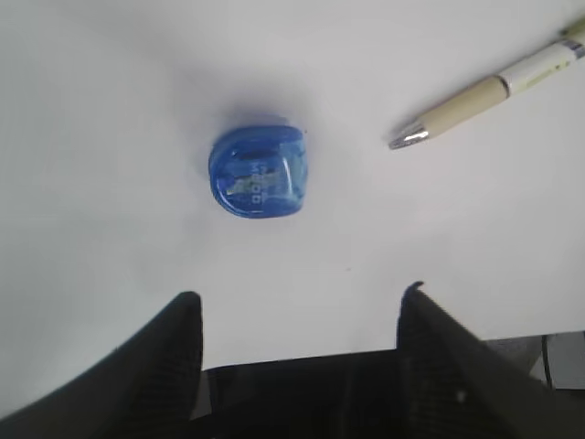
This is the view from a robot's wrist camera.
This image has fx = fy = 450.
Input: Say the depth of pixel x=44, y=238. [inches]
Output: It's about 7.3in away.
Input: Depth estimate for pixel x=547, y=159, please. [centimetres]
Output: 22.7cm or so.
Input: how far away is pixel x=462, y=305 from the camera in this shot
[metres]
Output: Roughly 0.257m from the viewpoint.
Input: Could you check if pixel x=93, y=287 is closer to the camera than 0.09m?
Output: No.
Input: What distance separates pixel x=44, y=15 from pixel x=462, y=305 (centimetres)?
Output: About 24.1cm apart.
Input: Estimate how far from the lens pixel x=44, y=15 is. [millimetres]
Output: Around 154mm.
